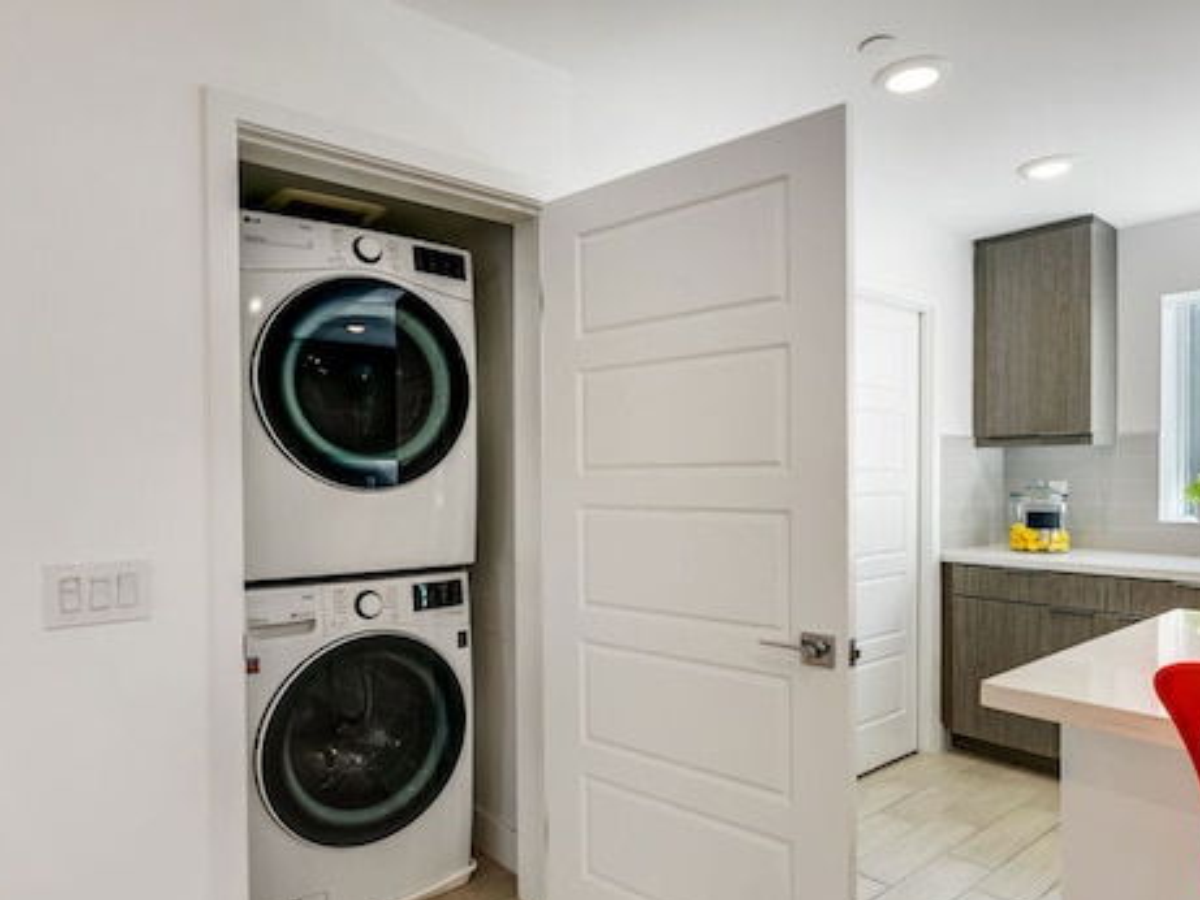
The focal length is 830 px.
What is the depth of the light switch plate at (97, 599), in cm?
163.3
